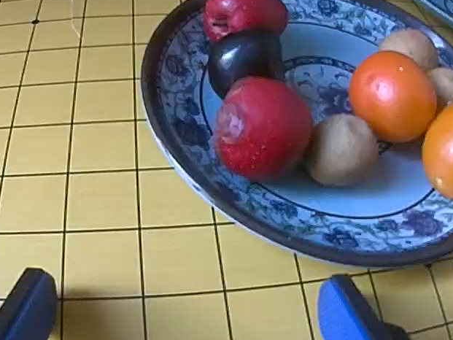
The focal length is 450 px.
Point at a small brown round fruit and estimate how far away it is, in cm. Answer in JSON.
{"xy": [343, 148], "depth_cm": 13.0}
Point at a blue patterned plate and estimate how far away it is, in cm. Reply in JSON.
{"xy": [387, 221], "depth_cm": 13.5}
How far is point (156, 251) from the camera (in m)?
0.133
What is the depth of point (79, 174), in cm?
14.9
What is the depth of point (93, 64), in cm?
18.2
